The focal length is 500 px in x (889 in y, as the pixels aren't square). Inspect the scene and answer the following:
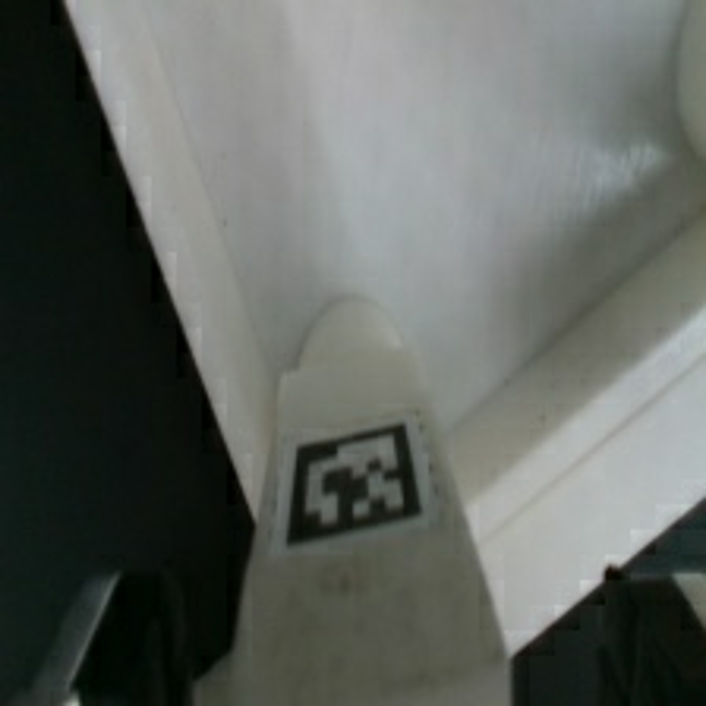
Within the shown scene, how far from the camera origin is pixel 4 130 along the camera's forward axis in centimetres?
12.8

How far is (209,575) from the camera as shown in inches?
6.05

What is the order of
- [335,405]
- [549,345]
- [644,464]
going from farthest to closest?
[549,345] → [644,464] → [335,405]

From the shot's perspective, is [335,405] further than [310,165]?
No

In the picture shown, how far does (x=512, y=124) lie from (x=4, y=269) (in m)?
0.137

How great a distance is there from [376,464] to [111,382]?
9.2 cm

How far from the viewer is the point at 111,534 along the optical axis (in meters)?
0.149

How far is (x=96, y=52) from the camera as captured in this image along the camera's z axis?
9.9cm

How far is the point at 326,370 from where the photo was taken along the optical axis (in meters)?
0.113

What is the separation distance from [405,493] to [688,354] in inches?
3.20

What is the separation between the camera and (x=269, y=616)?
6.5 cm

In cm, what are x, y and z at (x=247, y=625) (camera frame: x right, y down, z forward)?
(-1.4, 2.0, 6.5)

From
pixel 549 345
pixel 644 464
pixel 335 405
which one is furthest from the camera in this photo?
pixel 549 345

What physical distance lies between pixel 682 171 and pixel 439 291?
0.068 meters

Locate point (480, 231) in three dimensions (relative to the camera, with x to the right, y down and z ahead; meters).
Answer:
(0.033, -0.018, 0.136)

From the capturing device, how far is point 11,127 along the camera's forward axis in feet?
0.419

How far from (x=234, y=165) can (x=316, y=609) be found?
0.084 m

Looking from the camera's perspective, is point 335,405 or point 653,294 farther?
point 653,294

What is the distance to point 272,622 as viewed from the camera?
64 millimetres

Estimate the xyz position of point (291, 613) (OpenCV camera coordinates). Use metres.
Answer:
(-0.009, 0.019, 0.065)

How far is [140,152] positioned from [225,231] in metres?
0.031

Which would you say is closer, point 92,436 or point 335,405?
point 335,405

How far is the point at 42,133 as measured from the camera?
12.8cm
